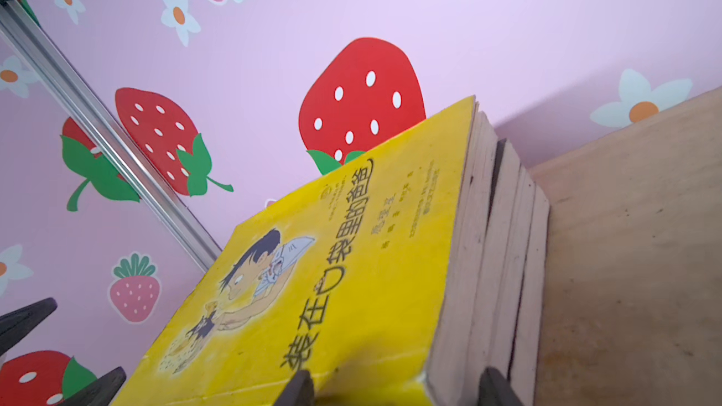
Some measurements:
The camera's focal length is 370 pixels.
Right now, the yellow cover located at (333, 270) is 6 centimeters from the gripper tips.
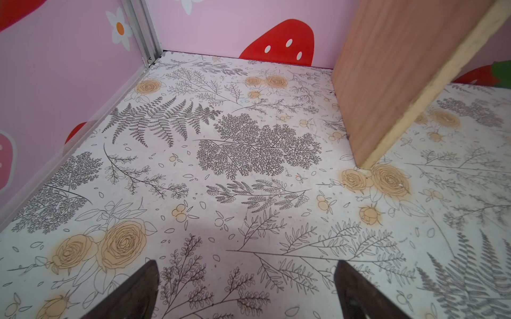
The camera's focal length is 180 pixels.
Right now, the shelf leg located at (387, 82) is 21 centimeters from the gripper tips.
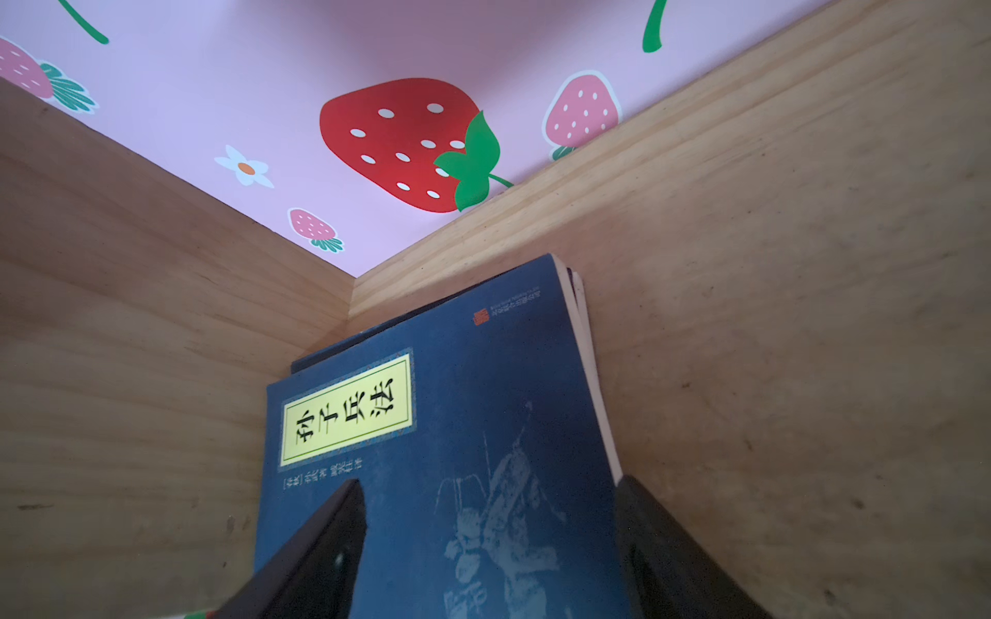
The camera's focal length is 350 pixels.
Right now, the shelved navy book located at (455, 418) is 5 centimeters from the gripper tips.
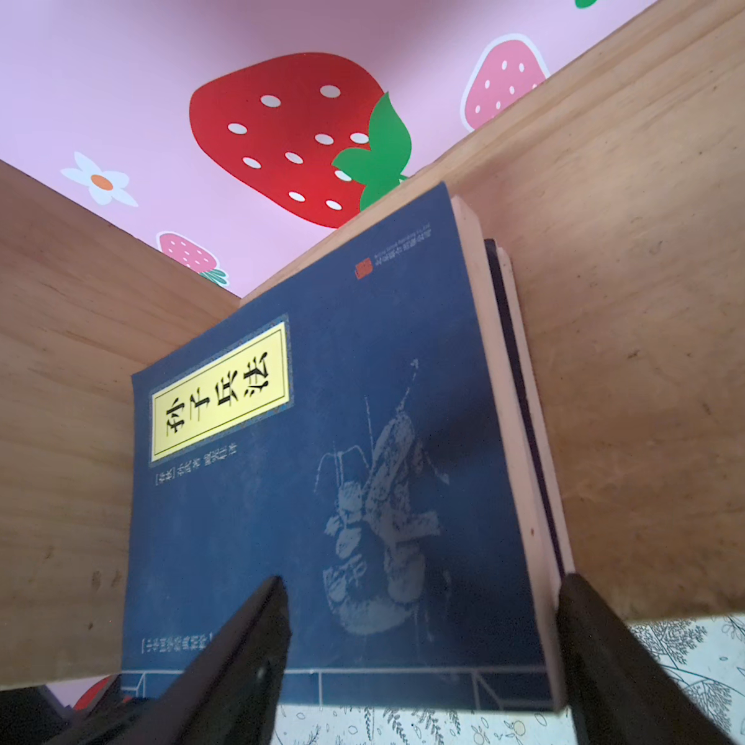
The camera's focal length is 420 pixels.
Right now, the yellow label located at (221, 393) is 12 centimeters from the gripper tips.
